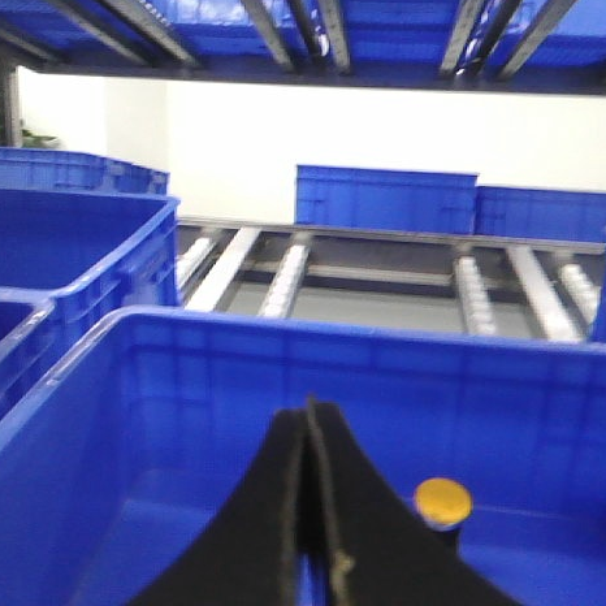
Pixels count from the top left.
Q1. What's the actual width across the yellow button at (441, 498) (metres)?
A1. approximately 0.04 m

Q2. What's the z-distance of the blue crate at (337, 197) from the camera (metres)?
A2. approximately 1.46 m

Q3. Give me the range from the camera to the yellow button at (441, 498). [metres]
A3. approximately 0.44 m

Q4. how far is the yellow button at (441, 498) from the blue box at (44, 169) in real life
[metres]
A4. approximately 1.37 m

